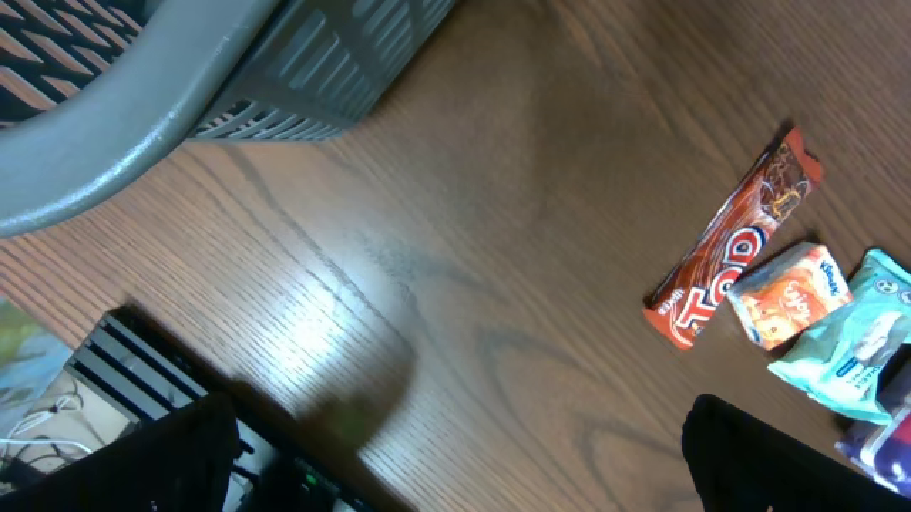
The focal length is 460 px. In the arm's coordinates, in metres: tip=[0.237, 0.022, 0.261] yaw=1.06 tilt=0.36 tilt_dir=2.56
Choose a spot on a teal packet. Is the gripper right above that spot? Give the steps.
Teal packet: pixel (849, 343)
Spot straight below the gripper: (448, 265)
Error right in the image ≈ 0.292 m
Error up in the image ≈ -0.049 m
Image right, in the arm's axes = (cos(yaw), sin(yaw)) = (cos(1.06), sin(1.06)) = (0.489, 0.872)
Image up, in the arm's axes = (-sin(yaw), cos(yaw)) = (-0.872, 0.489)
Move = error right · image right + error up · image up = 0.292 · (0.489, 0.872) + (-0.049) · (-0.872, 0.489) = (0.186, 0.231) m
Goal = tip + move = (0.237, 0.022) + (0.186, 0.231) = (0.423, 0.253) m
Length of the move = √(0.186² + 0.231²) = 0.297 m
Lined up (within 0.02 m)? 0.297 ≥ 0.02, so no
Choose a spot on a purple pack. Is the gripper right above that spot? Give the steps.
Purple pack: pixel (874, 445)
Spot straight below the gripper: (448, 265)
Error right in the image ≈ 0.317 m
Error up in the image ≈ -0.125 m
Image right, in the arm's axes = (cos(yaw), sin(yaw)) = (cos(1.06), sin(1.06)) = (0.489, 0.872)
Image up, in the arm's axes = (-sin(yaw), cos(yaw)) = (-0.872, 0.489)
Move = error right · image right + error up · image up = 0.317 · (0.489, 0.872) + (-0.125) · (-0.872, 0.489) = (0.264, 0.215) m
Goal = tip + move = (0.237, 0.022) + (0.264, 0.215) = (0.501, 0.237) m
Length of the move = √(0.264² + 0.215²) = 0.340 m
Lined up (within 0.02 m)? 0.340 ≥ 0.02, so no
